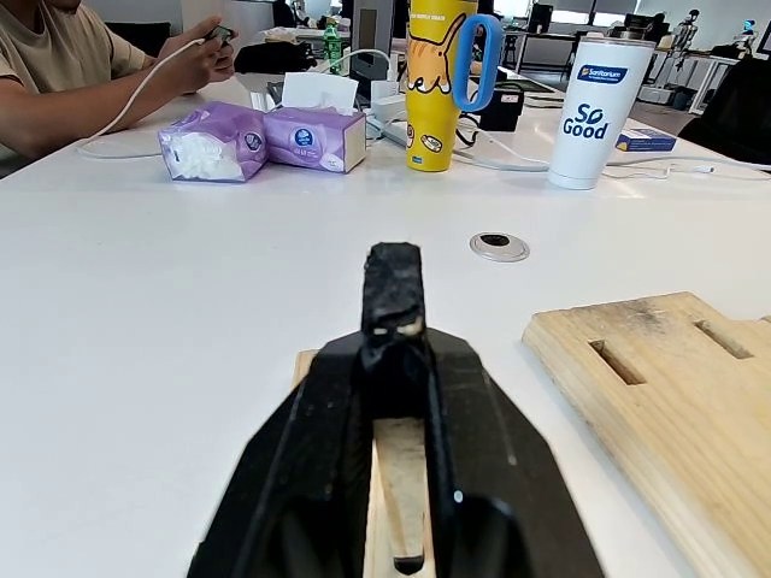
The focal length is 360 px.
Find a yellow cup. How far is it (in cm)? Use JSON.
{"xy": [442, 24], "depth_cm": 43.7}
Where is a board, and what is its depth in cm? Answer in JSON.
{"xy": [667, 378], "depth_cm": 20.3}
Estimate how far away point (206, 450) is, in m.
0.181
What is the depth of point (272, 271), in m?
0.311
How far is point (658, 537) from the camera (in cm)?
15.9
